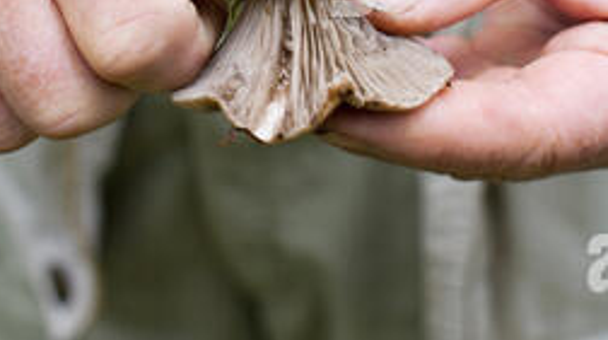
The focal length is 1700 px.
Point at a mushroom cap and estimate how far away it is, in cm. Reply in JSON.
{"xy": [310, 66], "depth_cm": 38.1}
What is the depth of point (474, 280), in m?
0.502
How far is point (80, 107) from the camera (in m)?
0.370
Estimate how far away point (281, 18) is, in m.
0.389
